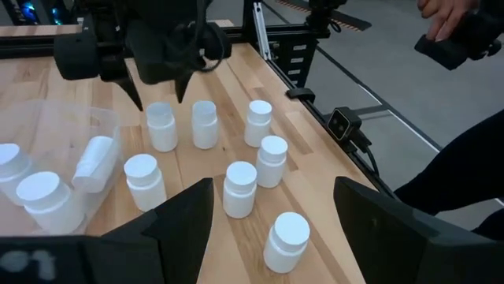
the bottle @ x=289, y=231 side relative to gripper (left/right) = right
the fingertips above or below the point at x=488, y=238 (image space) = above
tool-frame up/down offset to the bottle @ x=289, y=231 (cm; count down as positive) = 10.9
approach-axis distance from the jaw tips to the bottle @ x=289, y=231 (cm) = 10.9
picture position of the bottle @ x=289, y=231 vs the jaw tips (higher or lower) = lower
